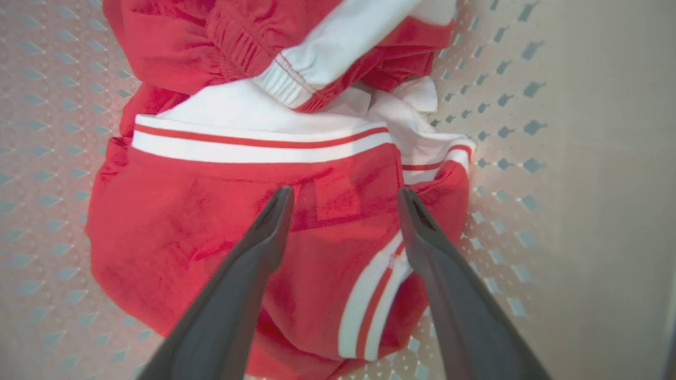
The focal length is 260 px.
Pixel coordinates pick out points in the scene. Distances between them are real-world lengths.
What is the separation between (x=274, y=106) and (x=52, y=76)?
0.107 meters

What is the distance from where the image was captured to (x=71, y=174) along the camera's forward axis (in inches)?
4.77

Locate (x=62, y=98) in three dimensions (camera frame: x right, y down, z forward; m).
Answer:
(-0.134, -0.040, 0.119)

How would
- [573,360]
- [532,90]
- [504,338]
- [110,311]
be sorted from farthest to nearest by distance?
[110,311] > [532,90] > [573,360] > [504,338]

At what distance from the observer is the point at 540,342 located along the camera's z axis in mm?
97

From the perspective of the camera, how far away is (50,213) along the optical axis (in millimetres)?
112

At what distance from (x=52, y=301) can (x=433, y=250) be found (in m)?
0.161

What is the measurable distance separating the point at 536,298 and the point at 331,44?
0.434 ft

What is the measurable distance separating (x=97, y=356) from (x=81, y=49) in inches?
5.91

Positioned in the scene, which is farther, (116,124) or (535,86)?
(116,124)

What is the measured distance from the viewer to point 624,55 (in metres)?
0.069

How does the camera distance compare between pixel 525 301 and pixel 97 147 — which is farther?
pixel 97 147

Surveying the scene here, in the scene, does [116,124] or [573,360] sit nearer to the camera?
[573,360]

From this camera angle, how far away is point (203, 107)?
0.384 feet

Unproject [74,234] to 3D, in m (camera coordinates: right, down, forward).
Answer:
(-0.128, 0.026, 0.120)

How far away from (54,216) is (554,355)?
21.7 centimetres

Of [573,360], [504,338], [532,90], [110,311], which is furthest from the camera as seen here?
[110,311]

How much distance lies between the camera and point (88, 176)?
0.423ft

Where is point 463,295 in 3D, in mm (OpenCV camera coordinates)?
(32, 29, 66)

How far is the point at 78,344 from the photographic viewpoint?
0.108m

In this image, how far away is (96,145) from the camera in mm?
134

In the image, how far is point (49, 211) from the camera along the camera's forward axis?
111 millimetres

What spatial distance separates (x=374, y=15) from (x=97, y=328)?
0.189 meters
